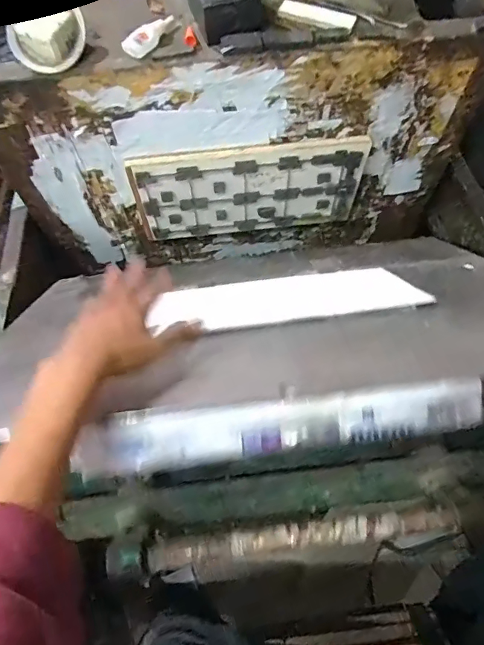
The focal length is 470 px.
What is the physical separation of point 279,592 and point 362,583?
0.206m

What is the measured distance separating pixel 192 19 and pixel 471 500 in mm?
717

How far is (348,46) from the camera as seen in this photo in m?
0.605

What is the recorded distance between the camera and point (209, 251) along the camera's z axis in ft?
3.255

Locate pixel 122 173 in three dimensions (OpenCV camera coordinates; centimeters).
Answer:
(-19.3, -24.0, 75.0)

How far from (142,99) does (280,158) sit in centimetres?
23.1

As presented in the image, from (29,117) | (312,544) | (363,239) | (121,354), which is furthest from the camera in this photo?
(363,239)

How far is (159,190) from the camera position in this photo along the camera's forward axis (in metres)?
0.780

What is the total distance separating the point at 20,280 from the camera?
0.776 m

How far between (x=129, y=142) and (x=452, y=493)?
652mm

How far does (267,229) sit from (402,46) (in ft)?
1.352

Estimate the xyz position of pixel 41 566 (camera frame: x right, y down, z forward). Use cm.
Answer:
(-12.4, 15.2, 28.9)

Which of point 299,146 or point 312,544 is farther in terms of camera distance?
point 299,146

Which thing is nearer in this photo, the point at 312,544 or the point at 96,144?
the point at 312,544

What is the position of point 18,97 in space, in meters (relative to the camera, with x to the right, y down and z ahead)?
(-0.297, -0.299, 0.619)

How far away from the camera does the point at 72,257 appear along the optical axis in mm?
911

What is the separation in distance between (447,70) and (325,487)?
595 millimetres

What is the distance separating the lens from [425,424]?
41.3 cm

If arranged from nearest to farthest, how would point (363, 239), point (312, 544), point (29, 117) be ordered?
1. point (312, 544)
2. point (29, 117)
3. point (363, 239)

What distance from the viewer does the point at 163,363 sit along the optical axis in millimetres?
436

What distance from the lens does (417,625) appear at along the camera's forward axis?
0.579 metres

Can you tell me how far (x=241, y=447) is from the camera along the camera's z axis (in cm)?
40.9

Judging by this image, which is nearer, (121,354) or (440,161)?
(121,354)
